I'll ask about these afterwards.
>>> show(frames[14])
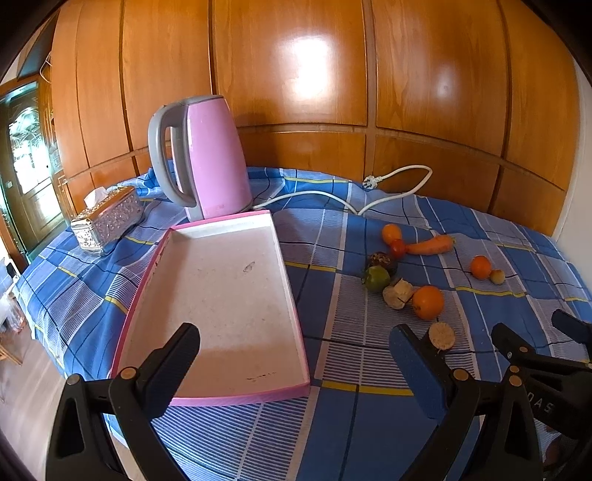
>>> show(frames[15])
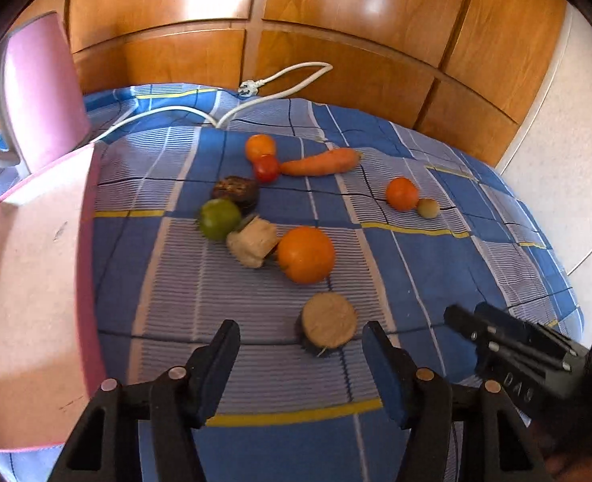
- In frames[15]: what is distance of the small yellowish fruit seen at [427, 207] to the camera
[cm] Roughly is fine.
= 25
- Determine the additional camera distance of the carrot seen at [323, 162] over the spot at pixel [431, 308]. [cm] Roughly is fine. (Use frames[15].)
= 8
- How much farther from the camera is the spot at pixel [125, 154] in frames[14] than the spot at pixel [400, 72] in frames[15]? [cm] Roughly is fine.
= 21
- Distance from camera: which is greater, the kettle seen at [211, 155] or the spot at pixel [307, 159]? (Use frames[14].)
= spot at pixel [307, 159]
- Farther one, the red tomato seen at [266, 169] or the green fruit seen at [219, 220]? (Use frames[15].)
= red tomato
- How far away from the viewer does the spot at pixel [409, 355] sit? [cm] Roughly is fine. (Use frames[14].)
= 8
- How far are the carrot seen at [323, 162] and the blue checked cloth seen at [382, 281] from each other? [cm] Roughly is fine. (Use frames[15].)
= 14
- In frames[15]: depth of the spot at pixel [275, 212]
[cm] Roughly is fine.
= 22
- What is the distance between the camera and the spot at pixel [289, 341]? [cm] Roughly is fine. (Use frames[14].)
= 21
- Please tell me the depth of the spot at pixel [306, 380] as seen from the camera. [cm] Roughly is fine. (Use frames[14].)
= 15
